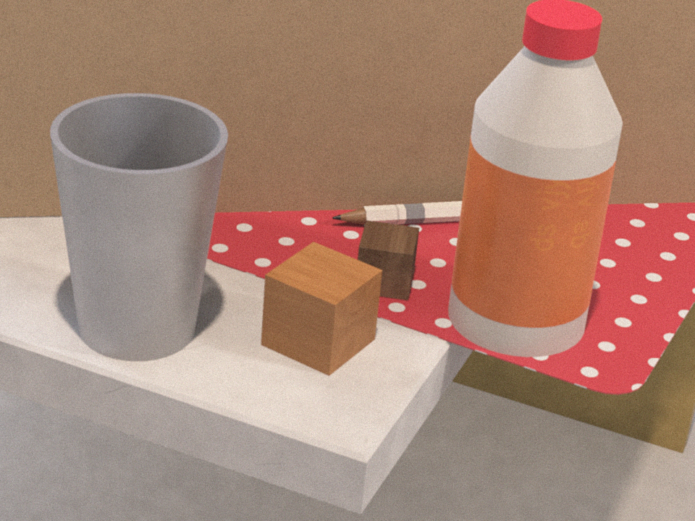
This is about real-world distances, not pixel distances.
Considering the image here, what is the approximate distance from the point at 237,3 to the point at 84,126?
10.4cm

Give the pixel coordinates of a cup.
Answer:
(137, 217)

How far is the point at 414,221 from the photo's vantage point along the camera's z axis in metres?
0.780

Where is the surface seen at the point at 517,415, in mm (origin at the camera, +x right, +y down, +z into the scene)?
(191, 175, 1838)

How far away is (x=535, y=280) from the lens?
0.673 m

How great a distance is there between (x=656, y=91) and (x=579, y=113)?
0.510ft

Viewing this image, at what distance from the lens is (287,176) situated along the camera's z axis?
774 mm

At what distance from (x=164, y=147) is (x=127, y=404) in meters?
0.107

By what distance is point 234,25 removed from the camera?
729mm

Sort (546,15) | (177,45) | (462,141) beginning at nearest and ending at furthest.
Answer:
(546,15)
(177,45)
(462,141)

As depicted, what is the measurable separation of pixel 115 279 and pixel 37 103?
12.6cm

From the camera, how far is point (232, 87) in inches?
29.31

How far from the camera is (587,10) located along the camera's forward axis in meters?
0.650

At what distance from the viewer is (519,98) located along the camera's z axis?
0.646 meters

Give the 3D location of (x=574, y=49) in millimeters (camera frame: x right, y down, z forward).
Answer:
(89, -82, 637)

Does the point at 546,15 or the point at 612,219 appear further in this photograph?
the point at 612,219

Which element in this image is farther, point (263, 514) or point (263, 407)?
point (263, 514)

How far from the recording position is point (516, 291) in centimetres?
67.7

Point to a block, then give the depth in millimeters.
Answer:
(321,307), 658 millimeters
